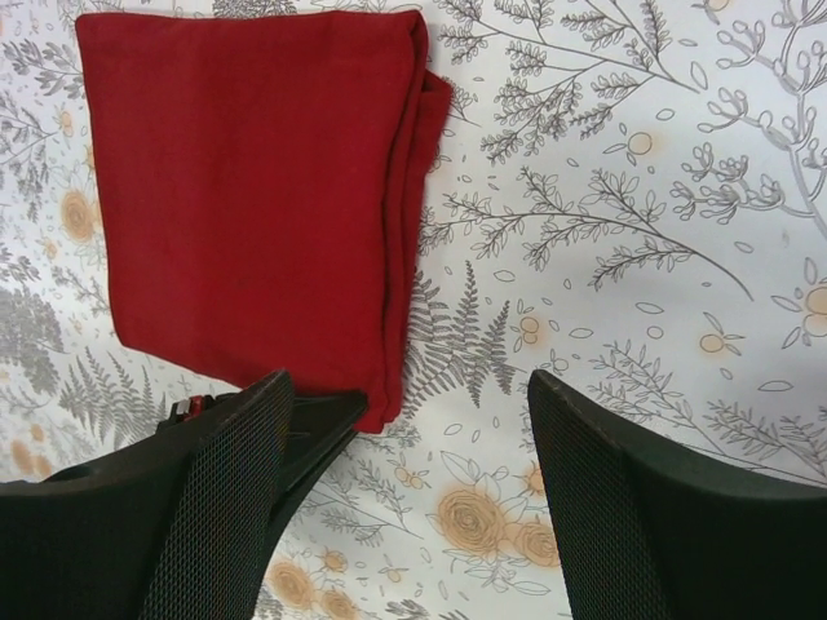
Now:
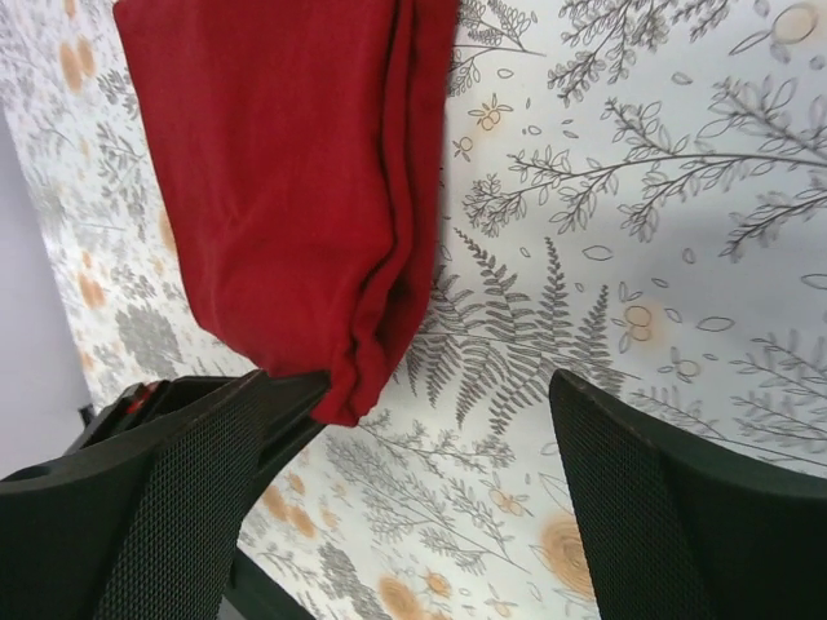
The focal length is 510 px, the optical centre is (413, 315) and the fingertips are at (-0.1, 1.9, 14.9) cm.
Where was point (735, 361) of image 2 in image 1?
[592, 359]
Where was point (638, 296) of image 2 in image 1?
[531, 310]
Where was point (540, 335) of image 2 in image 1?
[454, 336]
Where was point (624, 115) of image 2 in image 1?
[533, 180]
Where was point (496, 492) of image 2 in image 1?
[401, 470]
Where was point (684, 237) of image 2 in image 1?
[565, 270]
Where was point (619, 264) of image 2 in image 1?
[519, 285]
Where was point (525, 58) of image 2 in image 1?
[465, 125]
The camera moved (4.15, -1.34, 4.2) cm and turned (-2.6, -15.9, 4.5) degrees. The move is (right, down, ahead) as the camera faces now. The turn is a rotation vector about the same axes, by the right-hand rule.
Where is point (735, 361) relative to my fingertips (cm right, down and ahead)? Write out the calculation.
Same point in image 1: (592, 359)
Lens distortion: small
Corrected for the turn = (592, 359) rotated by (2.6, 15.9, -4.5) degrees = (775, 318)
Disparity in y = 318 - 361 = -43 px
Pixels from centre = 318 - 315 = 3 px
Depth = (focal length × move down - pixels from centre × move ahead) / disparity = (510 × (-1.34) - 3 × 4.2) / (-43) = (-683.4 - 12.6) / (-43) = -696 / (-43) = 16.2 cm
Right of the camera ≈ 10.4 cm
Down from the camera ≈ 1.5 cm
Offset = (right, down, depth) - fingertips = (10.4, 1.5, 16.2) - (-0.1, 1.9, 14.9) = (10.5, -0.4, 1.3) cm
Would closing now pinch that exact spot? no
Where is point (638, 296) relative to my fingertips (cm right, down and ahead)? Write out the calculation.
Same point in image 1: (531, 310)
Lens distortion: small
Corrected for the turn = (531, 310) rotated by (2.6, 15.9, -4.5) degrees = (693, 268)
Disparity in x = 693 - 638 = 55 px
Pixels from centre = 693 - 413 = 280 px
Depth = (focal length × move right - pixels from centre × move ahead) / disparity = (510 × 4.15 - 280 × 4.2) / 55 = (2116.5 - 1176) / 55 = 940.5 / 55 = 17.1 cm
Right of the camera = (x - centre x) × depth / focal length = (638 - 413) × 17.1 / 510 = 7.5 cm
Down from the camera = (y - centre y) × depth / focal length = (296 - 315) × 17.1 / 510 = -0.6 cm
Offset = (right, down, depth) - fingertips = (7.5, -0.6, 17.1) - (-0.1, 1.9, 14.9) = (7.6, -2.5, 2.2) cm
Would closing now pinch that exact spot? no
